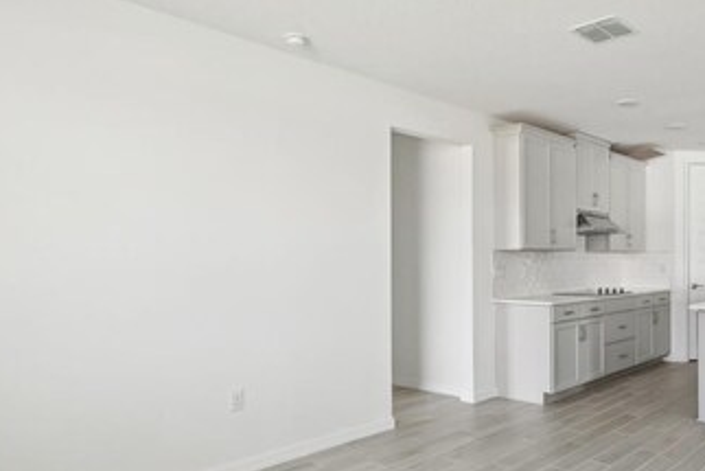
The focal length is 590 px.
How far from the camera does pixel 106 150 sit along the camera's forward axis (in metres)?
3.21

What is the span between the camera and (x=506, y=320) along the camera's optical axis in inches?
200

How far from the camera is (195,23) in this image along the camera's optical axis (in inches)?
137

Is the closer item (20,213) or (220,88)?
(20,213)

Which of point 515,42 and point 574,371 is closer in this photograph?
point 515,42

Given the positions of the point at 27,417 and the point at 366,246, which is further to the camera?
the point at 366,246

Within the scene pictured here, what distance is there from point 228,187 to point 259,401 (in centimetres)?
127

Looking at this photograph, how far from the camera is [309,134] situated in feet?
12.9

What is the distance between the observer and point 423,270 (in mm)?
5368

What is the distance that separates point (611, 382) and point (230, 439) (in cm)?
375

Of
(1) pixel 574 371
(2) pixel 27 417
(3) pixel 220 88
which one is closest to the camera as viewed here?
(2) pixel 27 417

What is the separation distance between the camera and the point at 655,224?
6619 millimetres

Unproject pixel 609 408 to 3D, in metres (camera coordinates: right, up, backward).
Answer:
(2.12, -1.43, -4.49)

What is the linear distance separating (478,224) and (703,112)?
7.09ft

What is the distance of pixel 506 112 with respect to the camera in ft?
16.2

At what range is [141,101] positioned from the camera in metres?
3.33

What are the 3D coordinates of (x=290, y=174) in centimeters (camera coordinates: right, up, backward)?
(-34, 38, -384)

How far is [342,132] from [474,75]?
979 millimetres

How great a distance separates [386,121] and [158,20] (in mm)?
1593

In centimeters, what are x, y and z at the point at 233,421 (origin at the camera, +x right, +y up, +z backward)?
(-64, -107, -356)

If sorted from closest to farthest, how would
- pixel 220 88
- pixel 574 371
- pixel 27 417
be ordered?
pixel 27 417, pixel 220 88, pixel 574 371

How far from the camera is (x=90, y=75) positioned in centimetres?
319

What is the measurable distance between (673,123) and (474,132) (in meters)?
1.93
